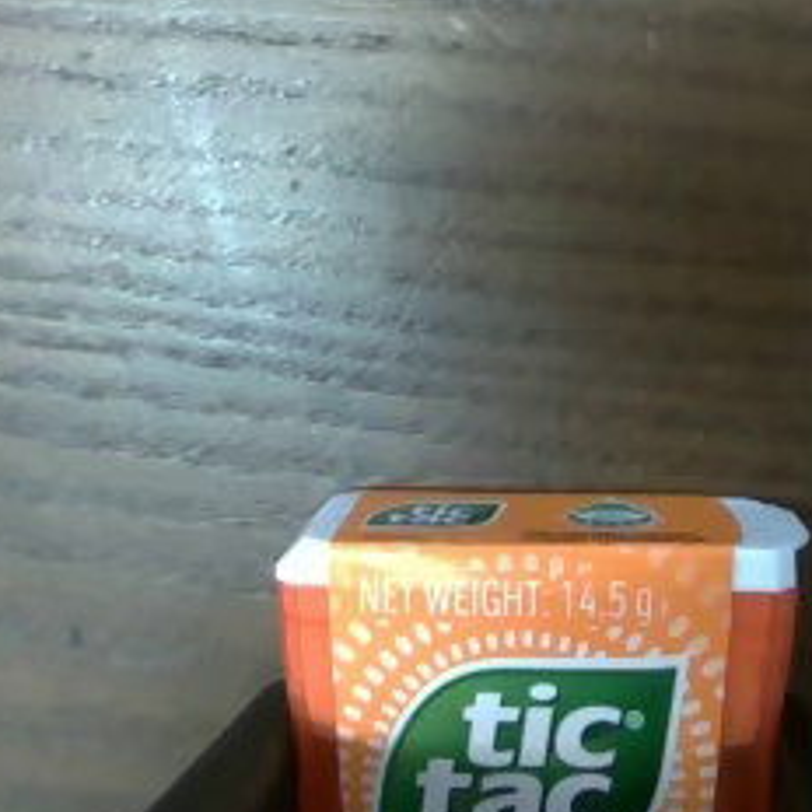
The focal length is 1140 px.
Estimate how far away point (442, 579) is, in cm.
7.5
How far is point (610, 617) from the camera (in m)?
0.076
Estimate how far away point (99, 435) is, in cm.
9.7
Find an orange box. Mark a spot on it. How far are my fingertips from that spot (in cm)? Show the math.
Where the fingertips would meet: pixel (514, 766), depth ≈ 9.6 cm
Orange box: pixel (540, 635), depth ≈ 7.6 cm
Forward = object depth − fingertip depth = 7.6 − 9.6 = -2.0 cm
Right of the fingertips ≈ 0.2 cm
Down from the fingertips ≈ -1.6 cm
Total distance = √(forward² + right² + down²) = √((-2.0)² + 0.2² + (-1.6)²) = 2.6 cm
